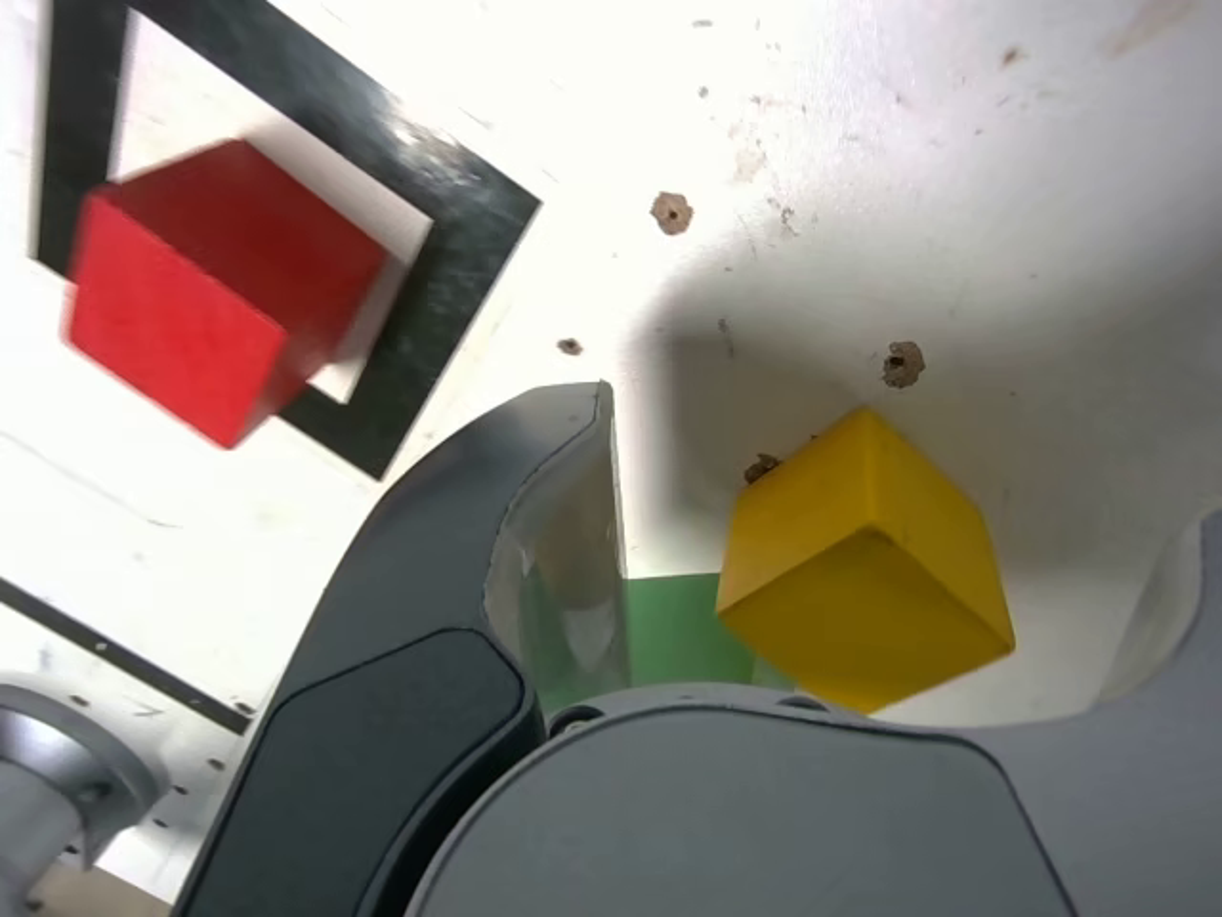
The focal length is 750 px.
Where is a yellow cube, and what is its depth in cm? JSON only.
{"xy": [860, 572], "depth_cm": 13.0}
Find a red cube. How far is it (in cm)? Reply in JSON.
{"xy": [222, 281], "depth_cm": 13.3}
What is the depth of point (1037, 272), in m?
0.13
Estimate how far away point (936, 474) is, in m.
0.16
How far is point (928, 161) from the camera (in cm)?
12.9
